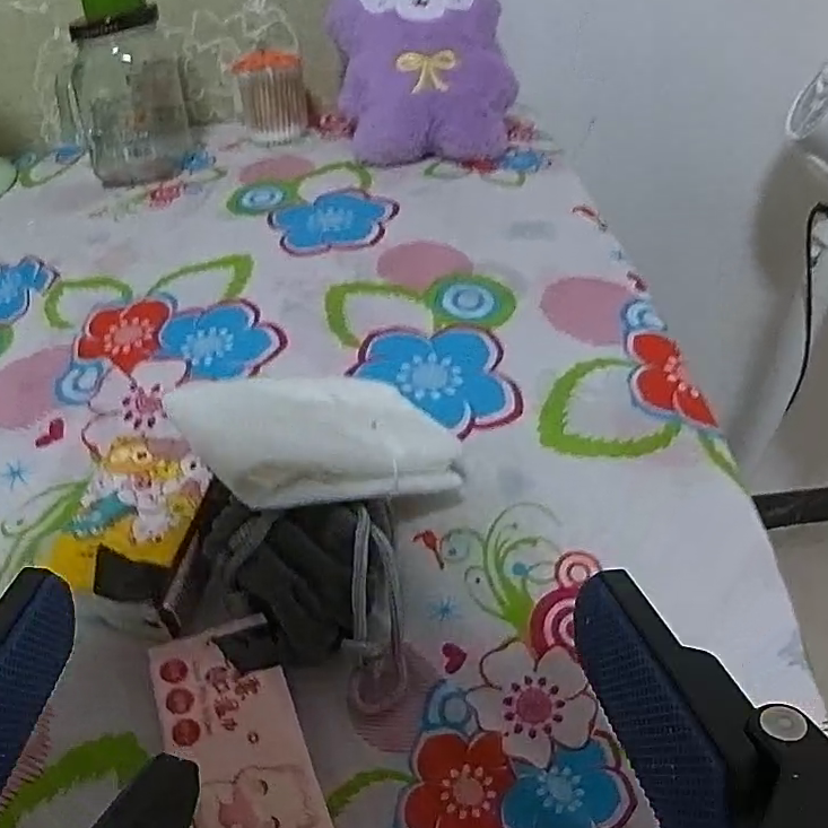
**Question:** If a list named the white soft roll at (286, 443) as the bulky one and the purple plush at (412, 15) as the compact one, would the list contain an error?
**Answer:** Yes.

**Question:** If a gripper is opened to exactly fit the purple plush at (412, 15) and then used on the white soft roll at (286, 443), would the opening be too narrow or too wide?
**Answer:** Too wide.

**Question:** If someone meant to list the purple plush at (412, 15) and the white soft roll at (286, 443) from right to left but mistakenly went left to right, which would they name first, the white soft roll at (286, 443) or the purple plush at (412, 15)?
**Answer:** The white soft roll.

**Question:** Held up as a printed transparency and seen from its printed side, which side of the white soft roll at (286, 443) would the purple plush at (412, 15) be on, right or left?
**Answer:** Right.

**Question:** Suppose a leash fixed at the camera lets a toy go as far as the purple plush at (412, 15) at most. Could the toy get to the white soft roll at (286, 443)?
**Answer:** Yes.

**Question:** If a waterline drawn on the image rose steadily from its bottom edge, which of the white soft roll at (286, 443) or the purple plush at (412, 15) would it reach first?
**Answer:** The white soft roll.

